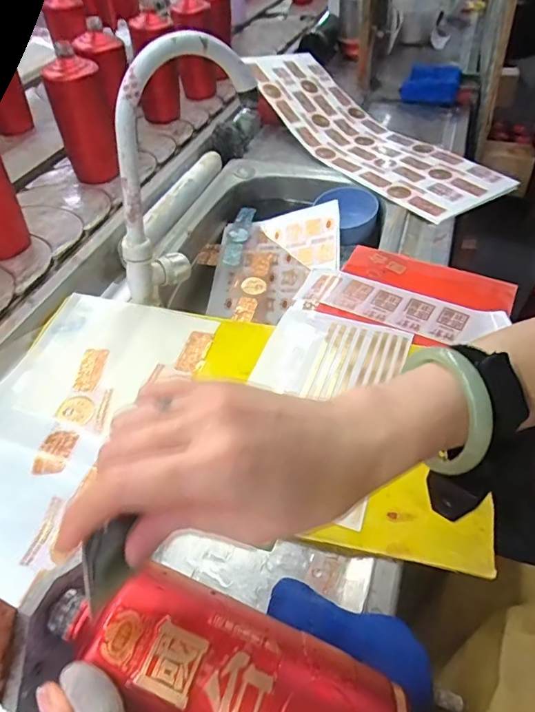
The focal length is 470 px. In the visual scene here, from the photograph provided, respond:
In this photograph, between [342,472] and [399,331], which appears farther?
[399,331]

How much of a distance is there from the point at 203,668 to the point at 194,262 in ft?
2.095

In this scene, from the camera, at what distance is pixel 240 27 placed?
1460 mm

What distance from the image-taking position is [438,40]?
1.391m

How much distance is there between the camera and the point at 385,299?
1.984ft

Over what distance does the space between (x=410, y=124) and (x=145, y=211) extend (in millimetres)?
649

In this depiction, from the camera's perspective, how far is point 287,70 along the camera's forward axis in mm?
1016

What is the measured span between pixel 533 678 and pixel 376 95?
1180mm

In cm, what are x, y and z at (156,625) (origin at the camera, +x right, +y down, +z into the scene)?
(-5.6, 13.7, 23.8)

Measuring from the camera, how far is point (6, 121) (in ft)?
3.081

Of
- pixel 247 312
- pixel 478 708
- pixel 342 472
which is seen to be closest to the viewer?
pixel 342 472

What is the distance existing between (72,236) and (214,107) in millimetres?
514

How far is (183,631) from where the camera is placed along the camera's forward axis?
0.239m

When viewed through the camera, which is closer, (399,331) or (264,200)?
(399,331)

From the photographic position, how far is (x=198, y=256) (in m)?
0.792

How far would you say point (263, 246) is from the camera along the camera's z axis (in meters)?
0.816

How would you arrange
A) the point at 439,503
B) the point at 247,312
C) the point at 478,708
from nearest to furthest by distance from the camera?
1. the point at 439,503
2. the point at 478,708
3. the point at 247,312

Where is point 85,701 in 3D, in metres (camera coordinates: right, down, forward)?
(-0.082, 0.156, 0.212)

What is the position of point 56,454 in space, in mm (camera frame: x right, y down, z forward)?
(-202, 94, 452)

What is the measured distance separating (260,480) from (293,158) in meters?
0.841

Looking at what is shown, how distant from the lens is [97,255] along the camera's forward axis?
661 mm

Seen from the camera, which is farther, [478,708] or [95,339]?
[95,339]

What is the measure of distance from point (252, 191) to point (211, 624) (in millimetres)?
772
